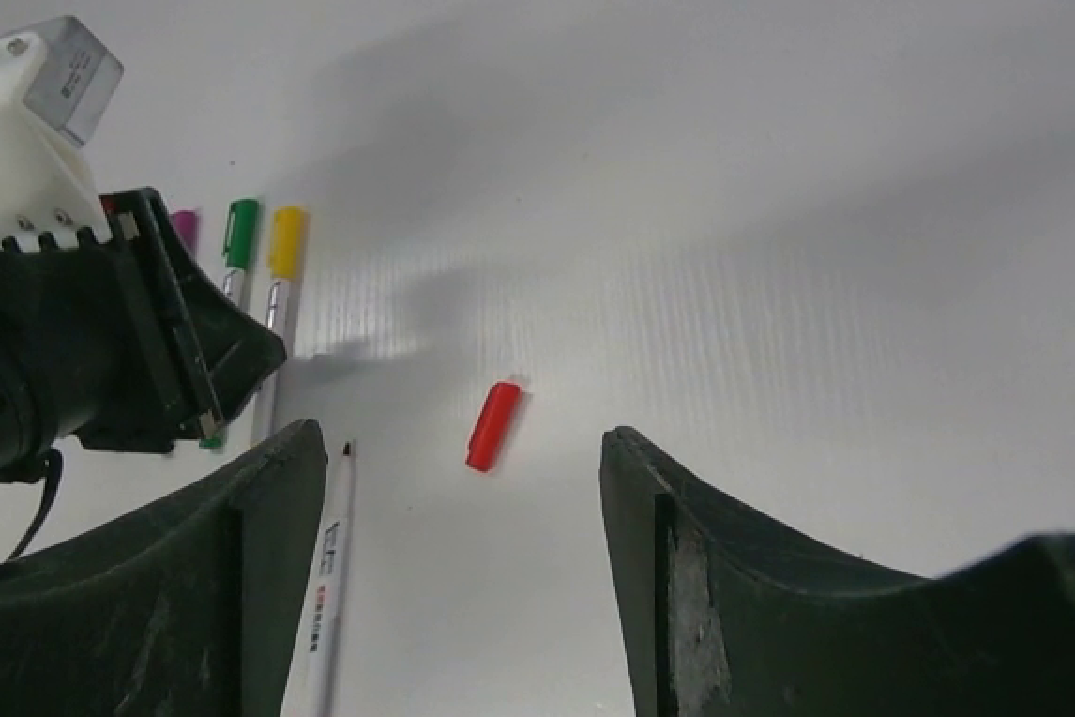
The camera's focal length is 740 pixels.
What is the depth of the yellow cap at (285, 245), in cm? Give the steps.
True span ≈ 4.0 cm
Edge pixels: (281, 277), (291, 206)
Span in the image = sqrt((291 - 281)^2 + (277 - 206)^2) = 72 px
Distance = focal length * true span / span in the image = 740 * 4.0 / 72 = 41.1 cm
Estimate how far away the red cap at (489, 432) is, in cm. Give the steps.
True span ≈ 4.1 cm
Edge pixels: (475, 467), (510, 382)
Span in the image = sqrt((510 - 475)^2 + (467 - 382)^2) = 92 px
Distance = focal length * true span / span in the image = 740 * 4.1 / 92 = 33.0 cm
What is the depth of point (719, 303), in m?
0.317
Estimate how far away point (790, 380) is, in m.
0.300
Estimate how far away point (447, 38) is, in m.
0.400
